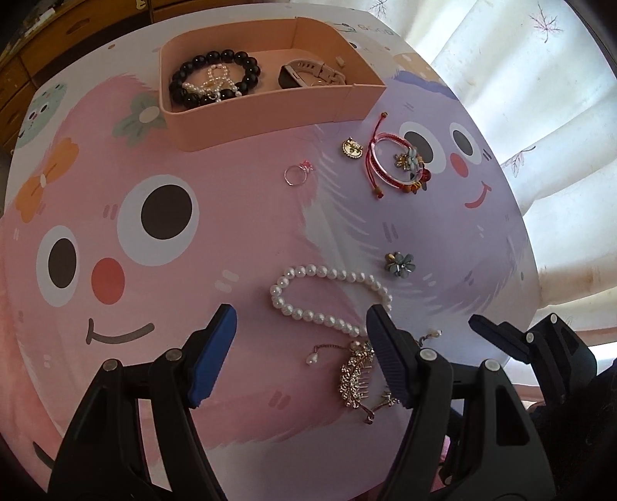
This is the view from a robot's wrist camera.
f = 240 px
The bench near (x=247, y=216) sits 0.162 m from the camera.
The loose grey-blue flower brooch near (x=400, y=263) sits 0.175 m from the camera.
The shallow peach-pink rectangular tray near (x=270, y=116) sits 0.161 m from the camera.
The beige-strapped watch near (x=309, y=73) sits 0.206 m from the camera.
